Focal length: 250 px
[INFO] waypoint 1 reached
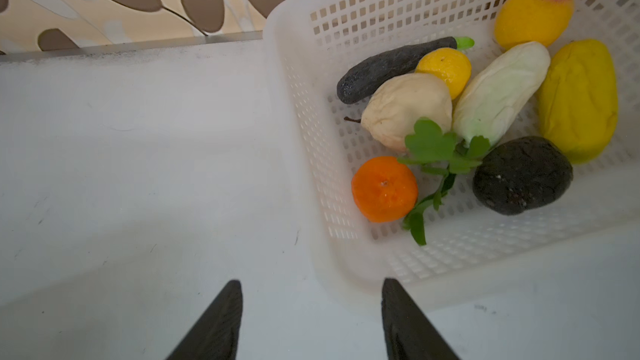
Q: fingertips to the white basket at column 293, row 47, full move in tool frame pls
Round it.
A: Left by 2 centimeters, up by 6 centimeters, forward by 22 centimeters
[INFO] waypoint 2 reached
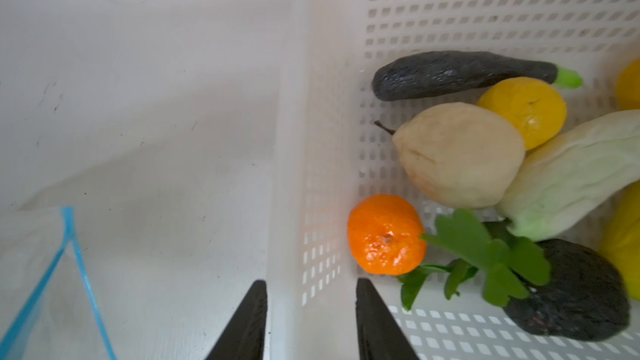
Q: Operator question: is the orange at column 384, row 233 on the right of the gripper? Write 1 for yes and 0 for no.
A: 1
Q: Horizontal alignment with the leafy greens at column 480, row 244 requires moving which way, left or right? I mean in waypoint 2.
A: Right
